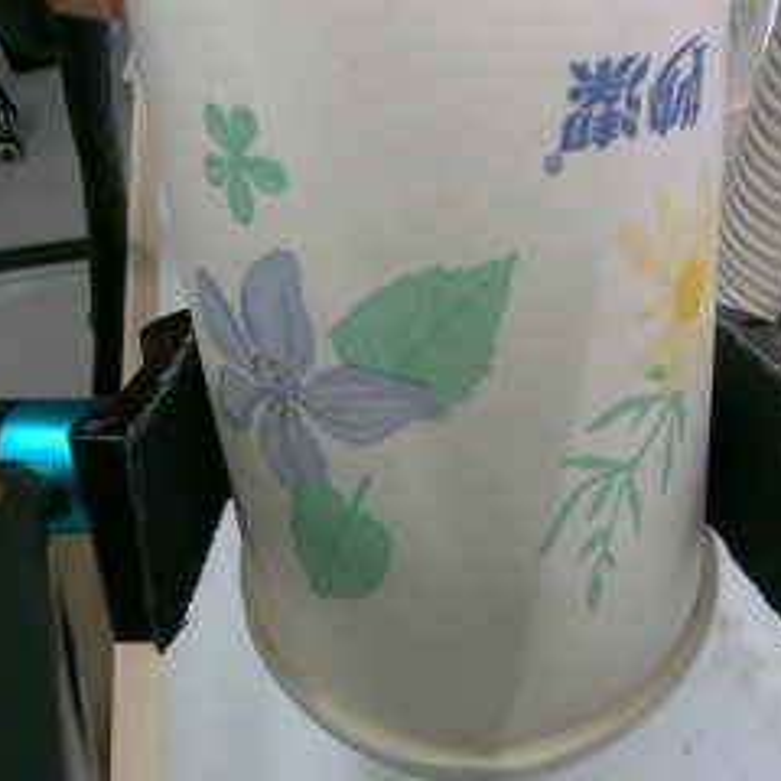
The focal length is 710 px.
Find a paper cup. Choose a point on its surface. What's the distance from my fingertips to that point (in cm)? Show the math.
Where the fingertips would meet: pixel (452, 431), depth ≈ 11.2 cm
Paper cup: pixel (440, 167), depth ≈ 5.9 cm
Forward = object depth − fingertip depth = 5.9 − 11.2 = -5.3 cm
Right of the fingertips ≈ -0.5 cm
Down from the fingertips ≈ -2.5 cm
Distance = √(forward² + right² + down²) = √((-5.3)² + (-0.5)² + (-2.5)²) = 5.9 cm
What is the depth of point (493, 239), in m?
0.062
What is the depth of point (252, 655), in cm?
18.6
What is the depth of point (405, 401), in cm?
6.9
